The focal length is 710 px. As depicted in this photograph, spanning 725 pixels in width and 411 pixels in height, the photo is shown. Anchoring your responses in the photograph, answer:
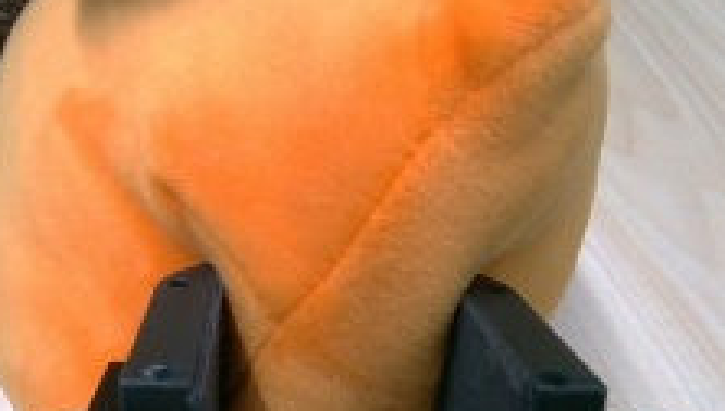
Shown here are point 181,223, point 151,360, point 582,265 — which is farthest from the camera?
point 582,265

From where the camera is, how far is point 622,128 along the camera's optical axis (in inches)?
9.22

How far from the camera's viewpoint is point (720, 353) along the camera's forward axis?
0.613ft

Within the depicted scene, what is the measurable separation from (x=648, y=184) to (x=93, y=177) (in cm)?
17.3

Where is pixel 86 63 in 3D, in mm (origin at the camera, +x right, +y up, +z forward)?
(-38, 20, 96)

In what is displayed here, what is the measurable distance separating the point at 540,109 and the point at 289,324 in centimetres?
3.8

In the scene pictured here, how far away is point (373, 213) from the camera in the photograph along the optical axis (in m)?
0.084

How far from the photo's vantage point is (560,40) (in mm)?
81

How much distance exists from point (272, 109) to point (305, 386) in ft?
0.114

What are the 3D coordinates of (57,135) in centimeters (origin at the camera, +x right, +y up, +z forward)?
(-4.2, 1.0, 9.5)

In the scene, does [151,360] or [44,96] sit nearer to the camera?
[151,360]

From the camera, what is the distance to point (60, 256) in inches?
3.78

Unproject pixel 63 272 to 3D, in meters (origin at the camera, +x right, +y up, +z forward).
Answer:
(-0.043, -0.009, 0.096)

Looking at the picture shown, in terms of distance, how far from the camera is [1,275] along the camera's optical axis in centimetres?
10.2

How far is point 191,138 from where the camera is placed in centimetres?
8.8

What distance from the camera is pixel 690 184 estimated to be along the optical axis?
0.727 feet

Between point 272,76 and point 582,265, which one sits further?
point 582,265

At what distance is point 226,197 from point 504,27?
3.7 cm

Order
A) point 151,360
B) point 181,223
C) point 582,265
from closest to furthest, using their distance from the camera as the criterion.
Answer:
point 151,360 < point 181,223 < point 582,265

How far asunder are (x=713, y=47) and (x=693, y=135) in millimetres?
44

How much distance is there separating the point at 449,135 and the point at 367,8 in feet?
0.060

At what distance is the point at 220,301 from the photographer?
0.087 m
